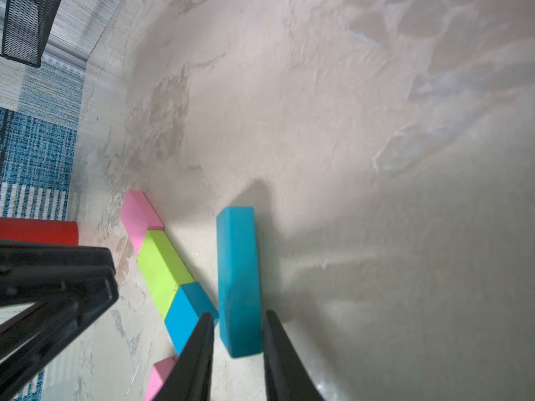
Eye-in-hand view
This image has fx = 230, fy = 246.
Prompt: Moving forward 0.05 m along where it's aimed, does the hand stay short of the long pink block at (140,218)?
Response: yes

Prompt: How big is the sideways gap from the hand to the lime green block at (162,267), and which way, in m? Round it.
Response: 0.05 m left

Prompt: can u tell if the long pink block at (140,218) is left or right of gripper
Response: left

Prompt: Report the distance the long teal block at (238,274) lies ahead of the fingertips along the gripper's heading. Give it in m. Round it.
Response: 0.02 m

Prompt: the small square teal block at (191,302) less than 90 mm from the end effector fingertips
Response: yes

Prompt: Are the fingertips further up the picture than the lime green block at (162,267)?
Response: no

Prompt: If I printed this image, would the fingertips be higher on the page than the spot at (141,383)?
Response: yes

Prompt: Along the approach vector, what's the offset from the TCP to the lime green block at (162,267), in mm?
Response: 61 mm

